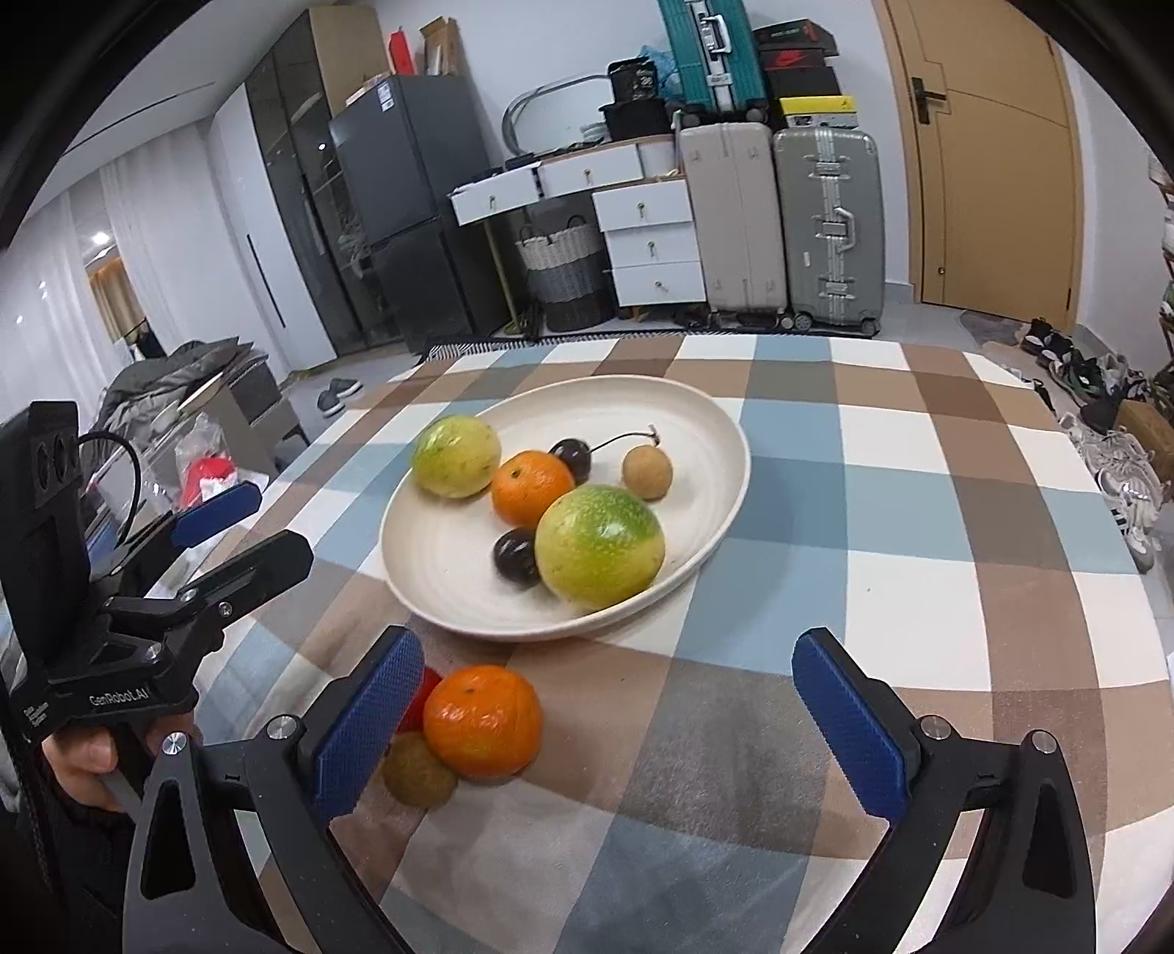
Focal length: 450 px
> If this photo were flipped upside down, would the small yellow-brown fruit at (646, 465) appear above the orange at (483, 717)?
no
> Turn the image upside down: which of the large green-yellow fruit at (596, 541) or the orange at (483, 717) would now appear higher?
the orange
